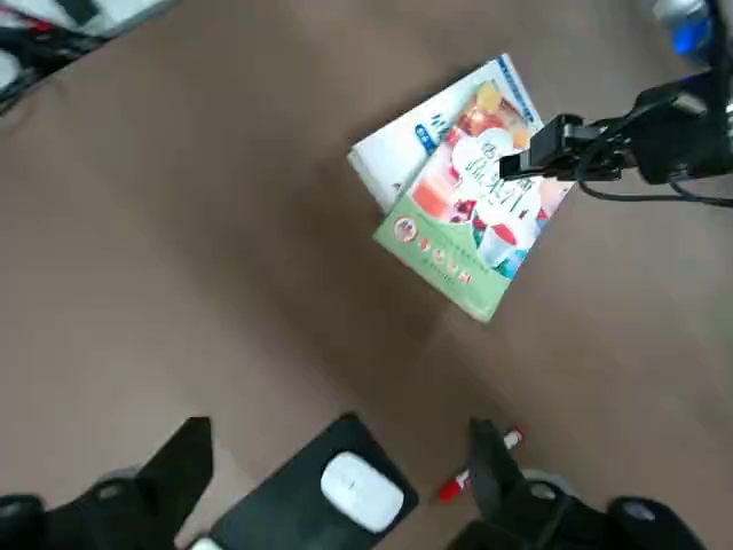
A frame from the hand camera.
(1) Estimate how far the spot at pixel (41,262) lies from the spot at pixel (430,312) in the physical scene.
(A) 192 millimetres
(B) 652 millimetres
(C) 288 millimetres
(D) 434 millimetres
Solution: D
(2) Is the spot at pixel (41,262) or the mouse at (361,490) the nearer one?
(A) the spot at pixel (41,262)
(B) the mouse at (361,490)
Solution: A
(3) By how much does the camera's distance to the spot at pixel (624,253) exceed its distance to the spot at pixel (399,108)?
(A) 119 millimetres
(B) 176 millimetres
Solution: A
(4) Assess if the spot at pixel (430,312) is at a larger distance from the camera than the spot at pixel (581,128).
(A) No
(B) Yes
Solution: B
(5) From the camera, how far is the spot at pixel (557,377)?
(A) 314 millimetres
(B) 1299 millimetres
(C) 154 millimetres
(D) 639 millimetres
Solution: D
